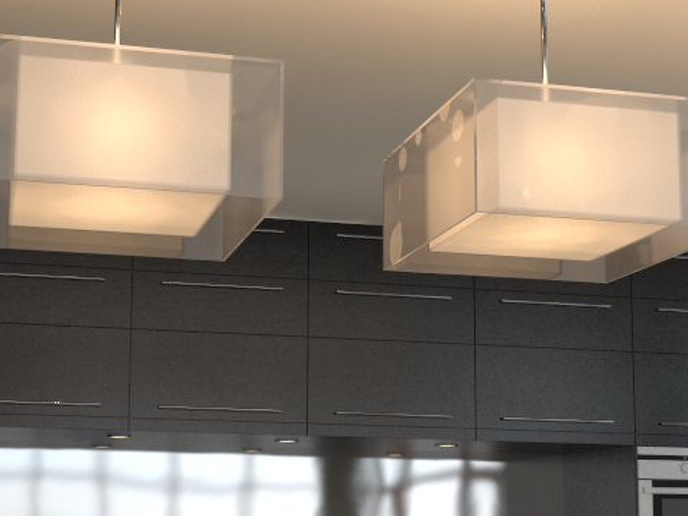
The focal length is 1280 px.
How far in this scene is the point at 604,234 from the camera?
8.75 ft

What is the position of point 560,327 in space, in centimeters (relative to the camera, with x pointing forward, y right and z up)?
(546, 91, -30)

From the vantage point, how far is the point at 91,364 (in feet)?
16.0

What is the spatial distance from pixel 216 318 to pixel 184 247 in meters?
2.33

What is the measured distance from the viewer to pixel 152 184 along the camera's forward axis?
2.20 metres

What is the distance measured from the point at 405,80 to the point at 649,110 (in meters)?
1.28

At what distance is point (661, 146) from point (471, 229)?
1.29 ft

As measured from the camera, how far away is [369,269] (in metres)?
5.28

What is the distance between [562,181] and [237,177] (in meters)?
0.62

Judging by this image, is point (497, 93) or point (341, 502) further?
point (341, 502)

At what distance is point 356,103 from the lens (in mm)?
3875

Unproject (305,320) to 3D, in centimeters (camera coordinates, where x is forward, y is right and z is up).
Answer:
(516, -16, -25)

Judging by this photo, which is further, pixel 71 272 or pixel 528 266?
pixel 71 272

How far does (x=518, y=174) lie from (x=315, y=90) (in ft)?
4.79

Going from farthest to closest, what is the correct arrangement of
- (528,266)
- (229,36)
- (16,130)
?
(229,36)
(528,266)
(16,130)

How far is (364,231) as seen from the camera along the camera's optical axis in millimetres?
5307

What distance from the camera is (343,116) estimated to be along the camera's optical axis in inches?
157

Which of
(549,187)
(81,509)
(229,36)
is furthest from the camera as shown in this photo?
(81,509)

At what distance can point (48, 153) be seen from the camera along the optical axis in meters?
2.16

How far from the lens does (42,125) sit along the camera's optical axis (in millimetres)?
2165

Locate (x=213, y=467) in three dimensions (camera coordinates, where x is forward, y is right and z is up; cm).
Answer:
(562, -58, -93)

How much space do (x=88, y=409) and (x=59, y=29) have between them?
1.95 meters

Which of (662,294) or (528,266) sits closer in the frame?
(528,266)
